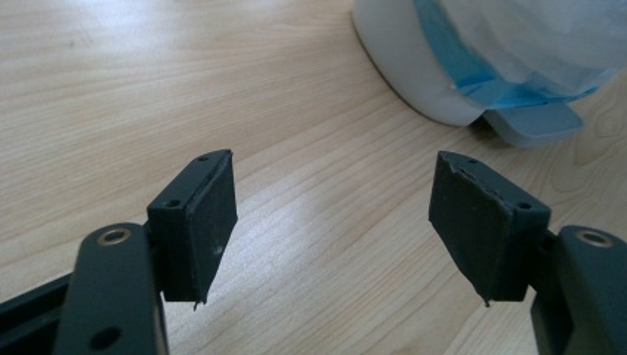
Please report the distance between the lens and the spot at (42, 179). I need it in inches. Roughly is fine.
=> The camera is 6 in from the spot at (42, 179).
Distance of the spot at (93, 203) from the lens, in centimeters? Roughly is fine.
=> Somewhere near 16 cm.
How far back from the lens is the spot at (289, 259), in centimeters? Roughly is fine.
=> It's 16 cm away.
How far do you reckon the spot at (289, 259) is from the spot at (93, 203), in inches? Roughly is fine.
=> Roughly 4 in.
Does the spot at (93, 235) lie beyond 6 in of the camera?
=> no
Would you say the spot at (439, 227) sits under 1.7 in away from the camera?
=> no
